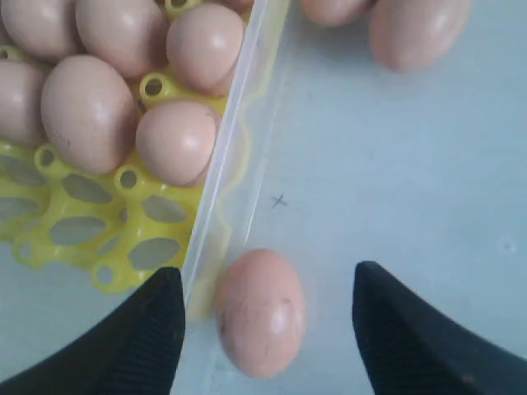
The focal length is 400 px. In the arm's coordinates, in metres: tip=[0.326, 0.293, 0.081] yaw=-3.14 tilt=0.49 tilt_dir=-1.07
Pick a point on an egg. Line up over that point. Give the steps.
Egg: at (262, 313)
Where the gripper would land: (307, 257)
Offset right in the image ≈ -0.014 m
Offset up in the image ≈ -0.020 m
Image right, in the arm's axes = (cos(yaw), sin(yaw)) = (cos(-3.14), sin(-3.14)) = (-1.000, -0.002)
Image up, in the arm's axes = (-sin(yaw), cos(yaw)) = (0.002, -1.000)
Move = offset right * image right + offset up * image up = -0.014 * (-1.000, -0.002) + (-0.020) * (0.002, -1.000) = (0.014, 0.020) m
Target = tip + move = (0.326, 0.293) + (0.014, 0.020) = (0.340, 0.313) m
Length of the move = sqrt(0.014^2 + 0.020^2) = 0.024 m
Lined up already (within 0.02 m)? 0.024 >= 0.02, so no
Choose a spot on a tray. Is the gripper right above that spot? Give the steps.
Tray: at (49, 239)
Where the gripper would land: (307, 257)
Offset right in the image ≈ -0.129 m
Offset up in the image ≈ 0.008 m
Image right, in the arm's axes = (cos(yaw), sin(yaw)) = (cos(-3.14), sin(-3.14)) = (-1.000, -0.002)
Image up, in the arm's axes = (-sin(yaw), cos(yaw)) = (0.002, -1.000)
Move = offset right * image right + offset up * image up = -0.129 * (-1.000, -0.002) + 0.008 * (0.002, -1.000) = (0.129, -0.008) m
Target = tip + move = (0.326, 0.293) + (0.129, -0.008) = (0.455, 0.285) m
Length of the move = sqrt(0.129^2 + (-0.008)^2) = 0.129 m
Lined up (within 0.02 m)? 0.129 >= 0.02, so no
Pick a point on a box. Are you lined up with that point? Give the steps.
Box: at (240, 123)
Where the gripper would land: (307, 257)
Offset right in the image ≈ -0.028 m
Offset up in the image ≈ 0.065 m
Image right, in the arm's axes = (cos(yaw), sin(yaw)) = (cos(-3.14), sin(-3.14)) = (-1.000, -0.002)
Image up, in the arm's axes = (-sin(yaw), cos(yaw)) = (0.002, -1.000)
Move = offset right * image right + offset up * image up = -0.028 * (-1.000, -0.002) + 0.065 * (0.002, -1.000) = (0.028, -0.065) m
Target = tip + move = (0.326, 0.293) + (0.028, -0.065) = (0.354, 0.228) m
Length of the move = sqrt(0.028^2 + (-0.065)^2) = 0.071 m
Lined up (within 0.02 m)? 0.071 >= 0.02, so no
